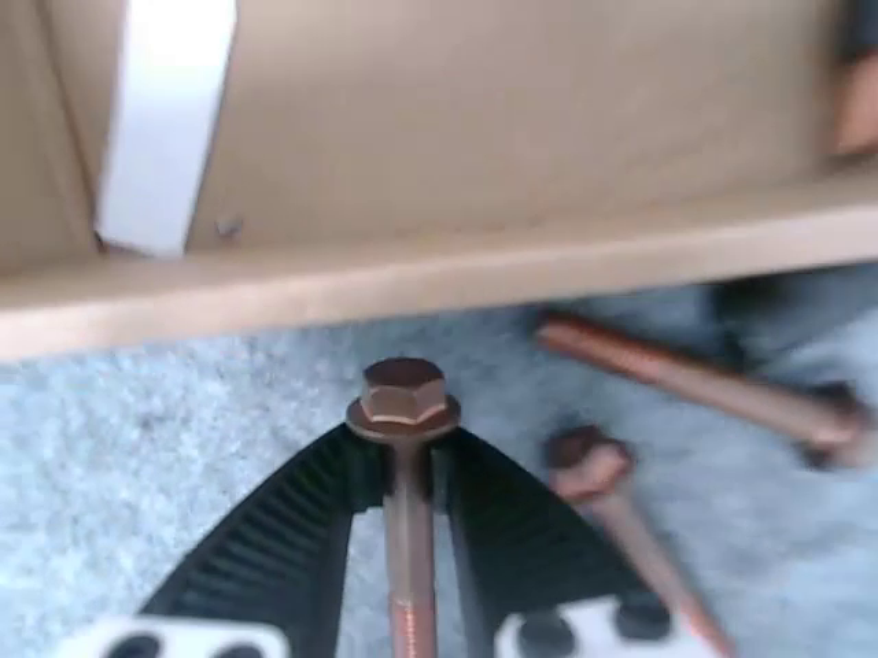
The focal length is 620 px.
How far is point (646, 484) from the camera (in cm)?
14.3
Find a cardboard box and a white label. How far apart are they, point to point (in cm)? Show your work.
Cardboard box: at (410, 280), depth ≈ 6.6 cm
White label: at (165, 122), depth ≈ 12.4 cm
Difference across the image ≈ 6.3 cm
Depth difference = 12.4 − 6.6 = 5.8 cm
Straight-line distance = √(difference across the image² + depth difference²) = √(6.3² + 5.8²) = 8.6 cm
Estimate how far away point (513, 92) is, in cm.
12.4
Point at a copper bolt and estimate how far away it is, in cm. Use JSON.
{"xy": [402, 402], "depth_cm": 10.8}
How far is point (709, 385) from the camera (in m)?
0.13
